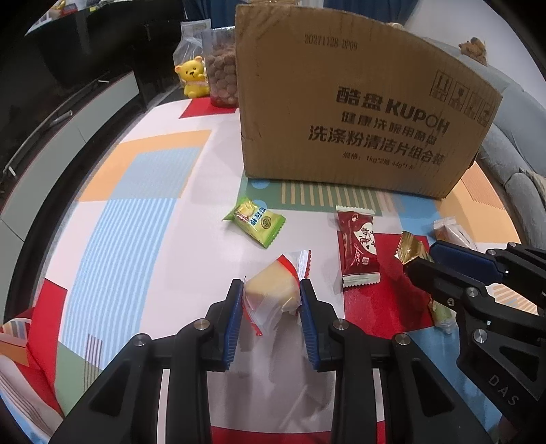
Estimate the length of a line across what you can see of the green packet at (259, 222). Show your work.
Real span ~ 3.9 cm
Opposite edges: (235, 206), (277, 234)
Span in the image = sqrt((277 - 235)**2 + (234 - 206)**2) = 50 px
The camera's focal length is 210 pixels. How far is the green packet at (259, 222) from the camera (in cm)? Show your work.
Depth = focal length * real span / span in the image = 210 * 3.9 / 50 = 16.4 cm
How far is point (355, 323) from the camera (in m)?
0.12
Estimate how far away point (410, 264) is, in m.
0.10
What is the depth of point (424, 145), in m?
0.13
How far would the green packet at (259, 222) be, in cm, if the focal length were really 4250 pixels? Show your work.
Depth = focal length * real span / span in the image = 4250 * 3.9 / 50 = 331.5 cm
